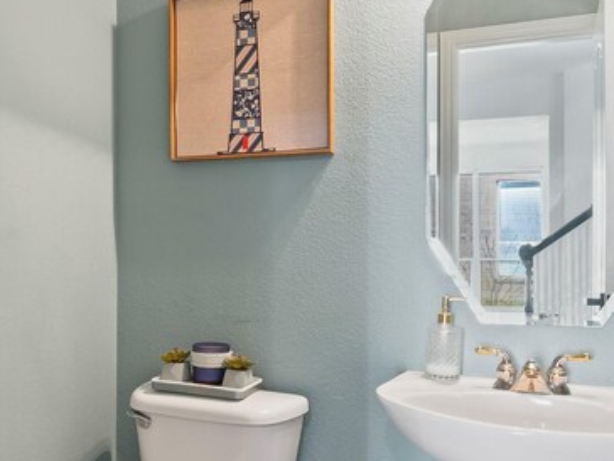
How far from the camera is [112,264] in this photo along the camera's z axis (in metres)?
1.83

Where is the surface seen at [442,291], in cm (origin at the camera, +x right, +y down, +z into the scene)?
(32, 15, 160)

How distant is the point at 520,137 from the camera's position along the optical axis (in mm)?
1578

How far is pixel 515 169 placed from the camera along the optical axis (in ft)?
5.19

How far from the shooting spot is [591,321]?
1508mm

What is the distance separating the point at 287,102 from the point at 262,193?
0.25 meters

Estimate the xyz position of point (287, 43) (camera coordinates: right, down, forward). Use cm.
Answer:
(-5, -49, 173)

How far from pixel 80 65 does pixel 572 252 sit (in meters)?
1.31

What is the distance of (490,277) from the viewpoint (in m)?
1.58

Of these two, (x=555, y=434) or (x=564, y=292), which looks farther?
(x=564, y=292)

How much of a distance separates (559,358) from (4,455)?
125 centimetres

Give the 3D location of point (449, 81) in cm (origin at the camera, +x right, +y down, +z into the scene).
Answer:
(34, -36, 162)

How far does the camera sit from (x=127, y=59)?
73.5 inches

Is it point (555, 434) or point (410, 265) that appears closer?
point (555, 434)

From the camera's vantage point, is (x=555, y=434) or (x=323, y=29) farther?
(x=323, y=29)

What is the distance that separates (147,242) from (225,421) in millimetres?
596

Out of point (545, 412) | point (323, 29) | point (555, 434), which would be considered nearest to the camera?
point (555, 434)

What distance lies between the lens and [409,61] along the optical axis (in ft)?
5.40

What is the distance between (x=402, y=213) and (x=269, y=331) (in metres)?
0.47

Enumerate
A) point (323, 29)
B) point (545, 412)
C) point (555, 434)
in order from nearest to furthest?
point (555, 434)
point (545, 412)
point (323, 29)

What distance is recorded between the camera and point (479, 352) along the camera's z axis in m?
1.52

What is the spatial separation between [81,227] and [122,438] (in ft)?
2.07

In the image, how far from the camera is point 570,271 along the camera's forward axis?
1538 millimetres
